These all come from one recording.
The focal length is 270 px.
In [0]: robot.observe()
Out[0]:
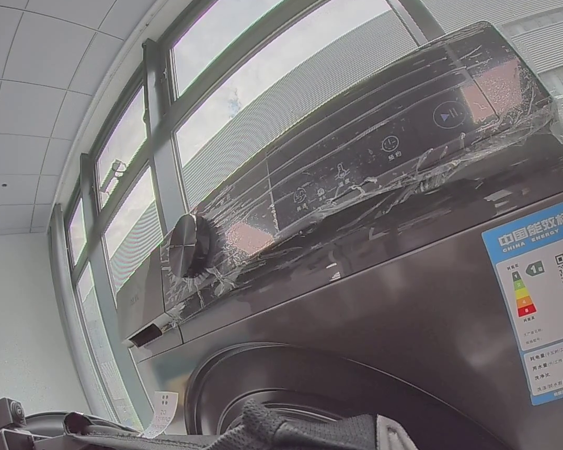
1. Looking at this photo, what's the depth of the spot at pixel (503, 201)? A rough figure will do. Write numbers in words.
Eleven centimetres.
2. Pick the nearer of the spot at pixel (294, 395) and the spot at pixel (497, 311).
The spot at pixel (497, 311).
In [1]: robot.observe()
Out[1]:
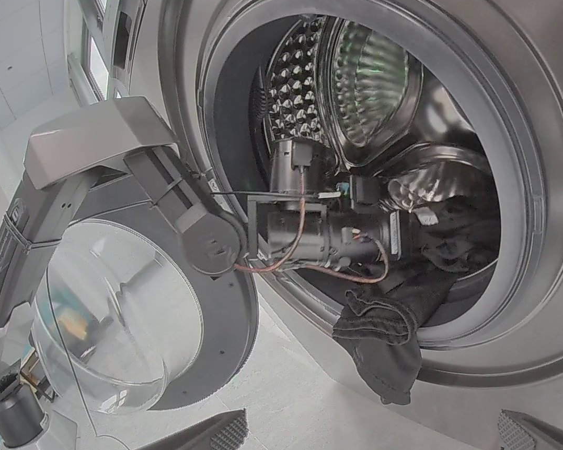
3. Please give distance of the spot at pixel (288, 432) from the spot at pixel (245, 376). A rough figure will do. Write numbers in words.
Thirty centimetres.
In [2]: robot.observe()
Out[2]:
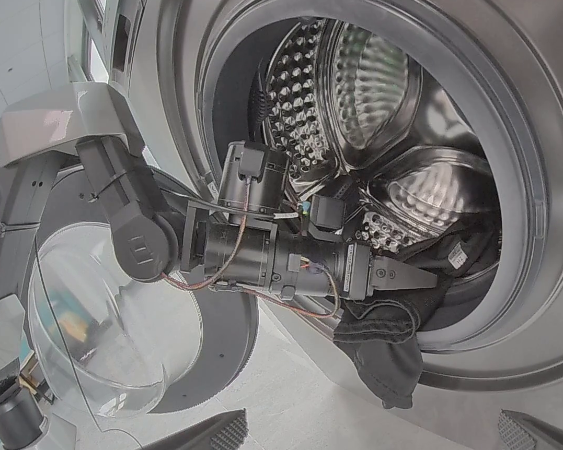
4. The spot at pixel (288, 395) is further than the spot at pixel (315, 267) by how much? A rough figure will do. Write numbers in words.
Forty-three centimetres.
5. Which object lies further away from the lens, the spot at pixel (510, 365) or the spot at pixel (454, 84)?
The spot at pixel (510, 365).
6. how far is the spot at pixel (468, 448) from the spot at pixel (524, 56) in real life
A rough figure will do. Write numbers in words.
Fifty-four centimetres.
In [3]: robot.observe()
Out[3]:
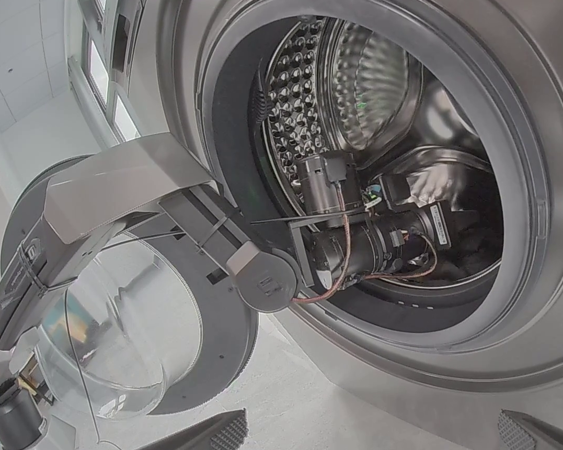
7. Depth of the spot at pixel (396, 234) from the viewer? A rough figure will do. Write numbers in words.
Twenty-four centimetres.
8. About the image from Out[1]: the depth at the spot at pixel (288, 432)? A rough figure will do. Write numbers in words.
Fifty-four centimetres.
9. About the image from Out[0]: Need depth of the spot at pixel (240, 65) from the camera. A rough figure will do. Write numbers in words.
One hundred forty-eight centimetres.
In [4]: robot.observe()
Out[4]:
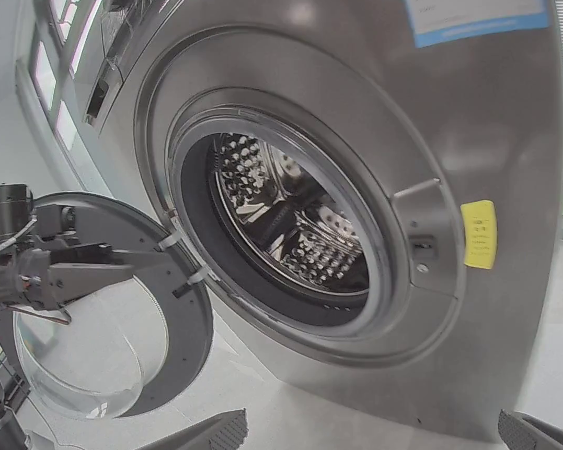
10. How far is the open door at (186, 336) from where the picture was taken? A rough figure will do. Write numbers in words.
Forty-eight centimetres.
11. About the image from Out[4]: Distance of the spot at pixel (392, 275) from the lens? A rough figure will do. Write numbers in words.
Twenty-three centimetres.
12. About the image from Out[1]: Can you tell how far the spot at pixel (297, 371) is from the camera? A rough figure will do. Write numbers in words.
Seventy centimetres.
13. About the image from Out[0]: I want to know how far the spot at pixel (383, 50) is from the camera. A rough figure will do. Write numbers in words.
One hundred centimetres.
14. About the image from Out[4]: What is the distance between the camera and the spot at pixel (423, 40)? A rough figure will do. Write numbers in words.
Eleven centimetres.
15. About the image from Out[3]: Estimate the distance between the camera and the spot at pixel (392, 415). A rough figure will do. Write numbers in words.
Forty-three centimetres.
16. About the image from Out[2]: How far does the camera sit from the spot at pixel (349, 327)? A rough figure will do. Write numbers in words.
Twenty-six centimetres.
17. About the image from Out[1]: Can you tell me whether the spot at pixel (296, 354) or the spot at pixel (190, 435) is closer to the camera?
The spot at pixel (190, 435).
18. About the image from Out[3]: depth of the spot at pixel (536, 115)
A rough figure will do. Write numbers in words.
Seven centimetres.
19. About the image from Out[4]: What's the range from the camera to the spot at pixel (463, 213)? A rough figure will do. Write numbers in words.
Fifteen centimetres.
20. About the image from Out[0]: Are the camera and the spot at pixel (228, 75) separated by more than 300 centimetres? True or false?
False.
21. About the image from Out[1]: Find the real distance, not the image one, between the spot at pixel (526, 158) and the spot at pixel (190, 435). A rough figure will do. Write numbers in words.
Sixteen centimetres.
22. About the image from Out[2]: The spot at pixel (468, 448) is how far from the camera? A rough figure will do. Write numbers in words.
Twenty-eight centimetres.
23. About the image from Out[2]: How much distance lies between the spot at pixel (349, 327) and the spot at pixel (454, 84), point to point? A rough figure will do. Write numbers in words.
Twenty-four centimetres.
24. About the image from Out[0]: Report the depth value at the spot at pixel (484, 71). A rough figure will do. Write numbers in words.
Twelve centimetres.
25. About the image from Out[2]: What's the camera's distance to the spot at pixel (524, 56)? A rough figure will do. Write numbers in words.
Seven centimetres.
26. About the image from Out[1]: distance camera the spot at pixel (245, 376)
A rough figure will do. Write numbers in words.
Eighty-one centimetres.
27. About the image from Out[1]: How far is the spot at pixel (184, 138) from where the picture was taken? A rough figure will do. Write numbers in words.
Thirty-five centimetres.
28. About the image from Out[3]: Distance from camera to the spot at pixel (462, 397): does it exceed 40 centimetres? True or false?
False.
